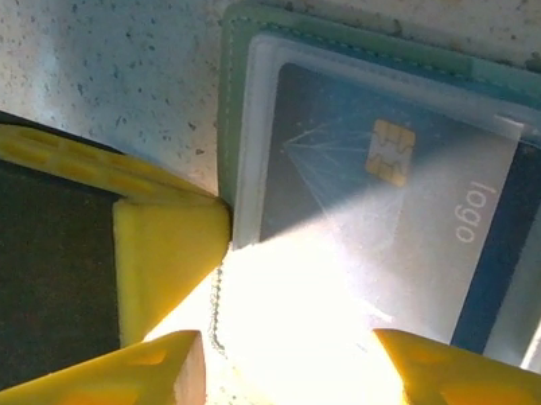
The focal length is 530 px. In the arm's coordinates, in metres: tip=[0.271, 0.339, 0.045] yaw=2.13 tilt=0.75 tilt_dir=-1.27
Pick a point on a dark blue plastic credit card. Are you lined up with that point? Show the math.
Dark blue plastic credit card: at (384, 189)
Spot straight below the gripper: (361, 301)
Offset right in the picture ≈ 0.004 m
Offset up in the picture ≈ 0.026 m
Picture right, in the arm's axes = (cos(yaw), sin(yaw)) = (cos(2.13), sin(2.13)) = (-0.531, 0.848)
Picture up, in the arm's axes = (-sin(yaw), cos(yaw)) = (-0.848, -0.531)
Move = offset right · picture right + offset up · picture up = 0.004 · (-0.531, 0.848) + 0.026 · (-0.848, -0.531) = (-0.024, -0.010) m
Target = tip + move = (0.271, 0.339) + (-0.024, -0.010) = (0.247, 0.329) m
Length of the move = √((-0.024)² + (-0.010)²) = 0.026 m
Lined up (within 0.02 m)? 0.026 ≥ 0.02, so no
